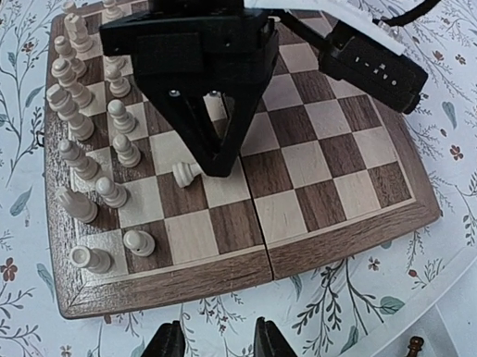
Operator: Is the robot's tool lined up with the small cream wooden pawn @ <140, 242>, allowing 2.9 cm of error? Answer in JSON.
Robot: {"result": false}
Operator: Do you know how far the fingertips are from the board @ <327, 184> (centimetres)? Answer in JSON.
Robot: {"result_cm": 14.4}
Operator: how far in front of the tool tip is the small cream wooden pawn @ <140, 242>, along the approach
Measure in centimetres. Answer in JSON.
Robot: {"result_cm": 7.9}
